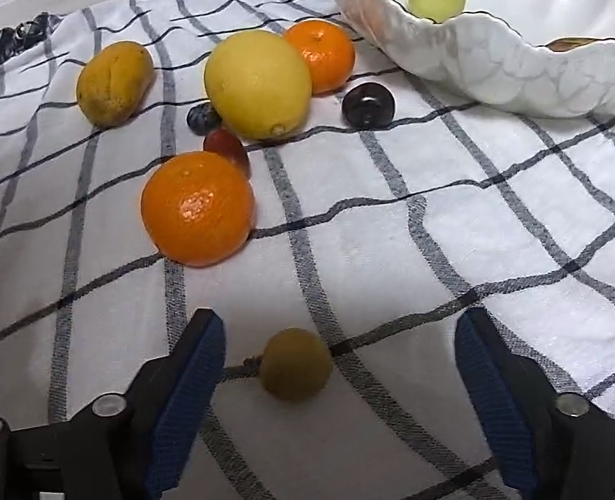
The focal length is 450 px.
**Question:** Which object lies further away from the lens, the spot at pixel (513, 108) or the spot at pixel (440, 324)? Reply in plain English.
**Answer:** That would be the spot at pixel (513, 108).

**Question:** Depth of the spot at pixel (356, 396) from the viewer? Reply in plain English.
**Answer:** Its depth is about 14.1 cm.

**Question:** Give me the range from the camera to the spot at pixel (383, 334). Reply in plain English.
**Answer:** That's 15.5 cm.

